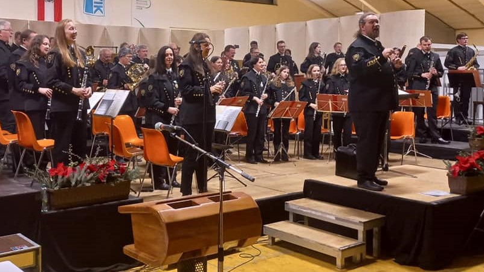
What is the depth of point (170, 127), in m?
3.359
